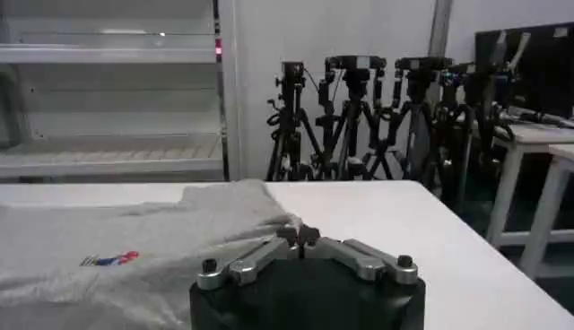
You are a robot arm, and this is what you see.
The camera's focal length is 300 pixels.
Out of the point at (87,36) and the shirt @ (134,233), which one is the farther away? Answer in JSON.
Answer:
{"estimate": "point at (87,36)"}
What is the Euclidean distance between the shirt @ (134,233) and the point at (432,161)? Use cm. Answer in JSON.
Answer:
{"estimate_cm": 112}
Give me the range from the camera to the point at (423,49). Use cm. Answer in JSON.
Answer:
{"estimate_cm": 163}
